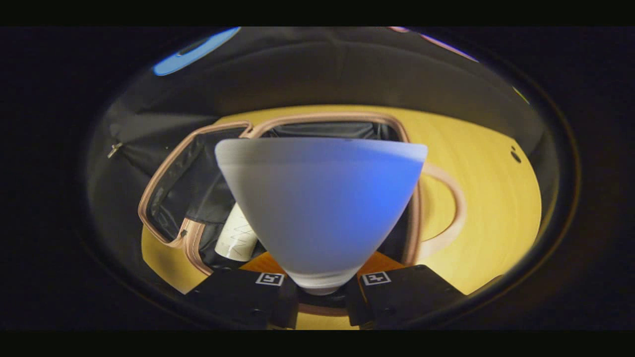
How much farther off is the point at column 370, row 84 than the point at column 263, row 274? [m] No need to be exact. Answer: Roughly 0.16 m
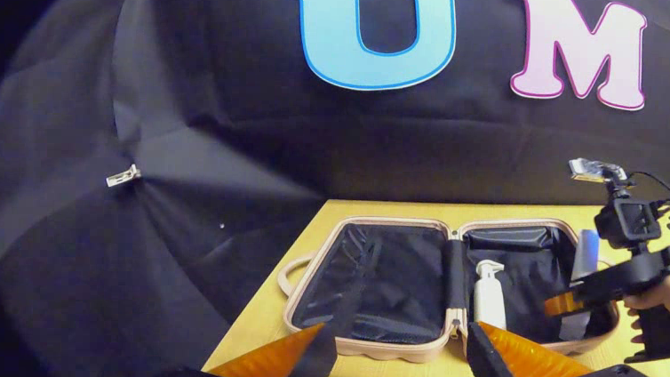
How much farther off is the point at column 263, row 257 than the point at column 354, row 361? [m] No need to be exact. Answer: Roughly 0.45 m
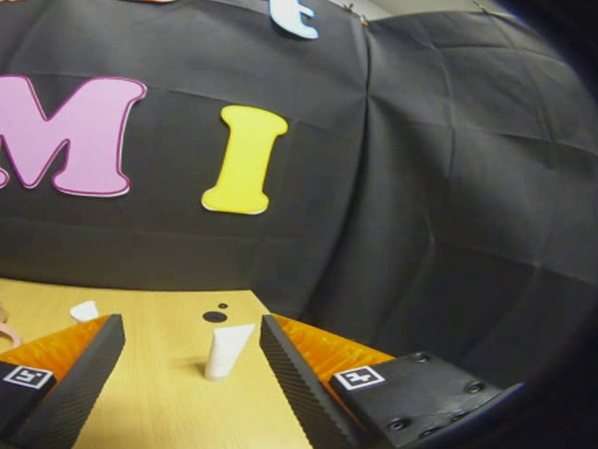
How much farther off is the point at column 180, row 145 than the point at column 303, row 392? [m] No need to be exact. Answer: Roughly 0.39 m
